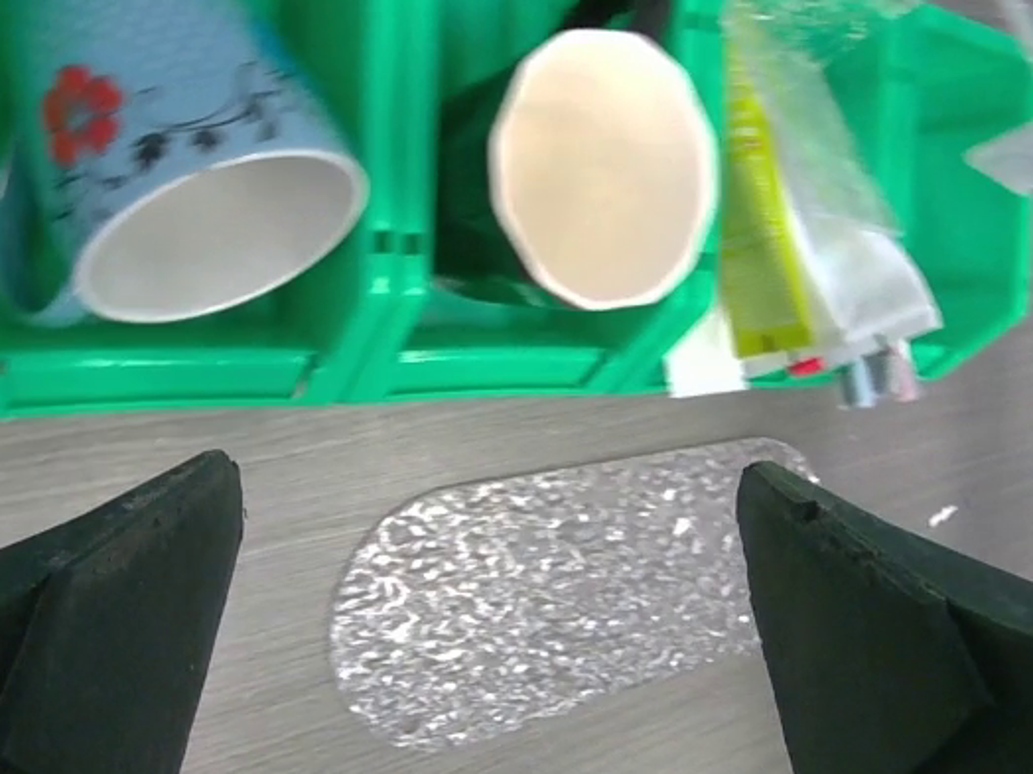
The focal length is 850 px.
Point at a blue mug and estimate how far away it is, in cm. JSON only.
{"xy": [184, 176], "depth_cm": 19.8}
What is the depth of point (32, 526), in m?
0.29
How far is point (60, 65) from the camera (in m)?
0.21
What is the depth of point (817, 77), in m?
0.37
